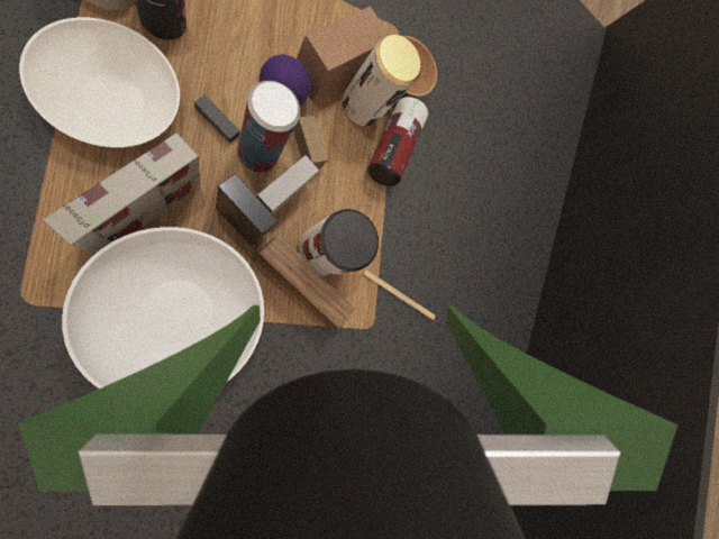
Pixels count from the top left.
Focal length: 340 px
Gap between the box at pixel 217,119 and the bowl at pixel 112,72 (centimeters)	2.4
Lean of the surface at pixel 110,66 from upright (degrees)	60
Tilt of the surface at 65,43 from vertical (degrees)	44
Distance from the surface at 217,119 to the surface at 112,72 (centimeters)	12.1
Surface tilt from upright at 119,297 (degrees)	54
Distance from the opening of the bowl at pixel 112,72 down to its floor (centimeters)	3.6
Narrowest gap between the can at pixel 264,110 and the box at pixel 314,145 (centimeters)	3.3
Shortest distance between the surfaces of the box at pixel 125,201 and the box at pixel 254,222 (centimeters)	3.3
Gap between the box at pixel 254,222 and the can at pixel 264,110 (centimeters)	4.7
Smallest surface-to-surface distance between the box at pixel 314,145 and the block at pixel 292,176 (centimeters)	1.4
